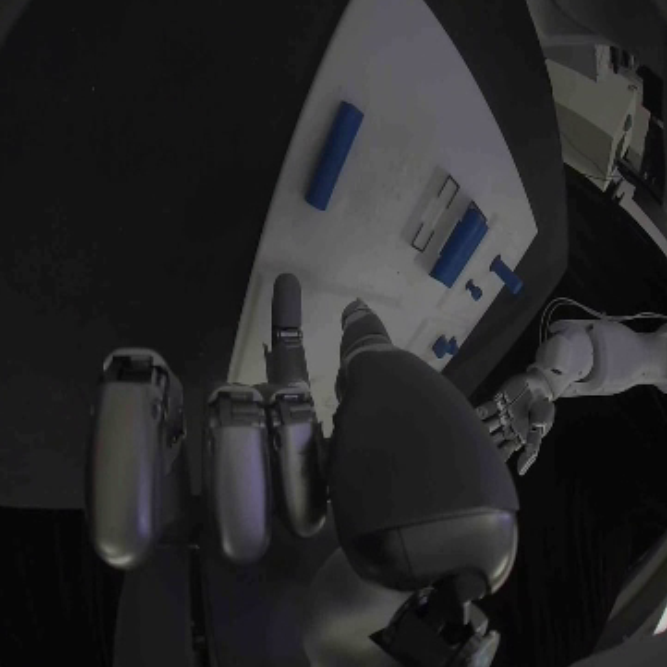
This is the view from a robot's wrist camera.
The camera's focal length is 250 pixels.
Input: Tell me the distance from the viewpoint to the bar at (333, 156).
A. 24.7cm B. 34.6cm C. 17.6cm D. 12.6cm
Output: D.
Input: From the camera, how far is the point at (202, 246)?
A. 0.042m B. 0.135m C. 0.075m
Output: B.
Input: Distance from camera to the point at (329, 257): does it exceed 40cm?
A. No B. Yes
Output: A.
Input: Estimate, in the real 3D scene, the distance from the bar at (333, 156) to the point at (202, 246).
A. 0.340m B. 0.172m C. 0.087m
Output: C.
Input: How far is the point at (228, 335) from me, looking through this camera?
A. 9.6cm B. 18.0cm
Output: B.
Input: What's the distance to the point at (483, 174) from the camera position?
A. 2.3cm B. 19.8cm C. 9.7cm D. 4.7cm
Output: B.
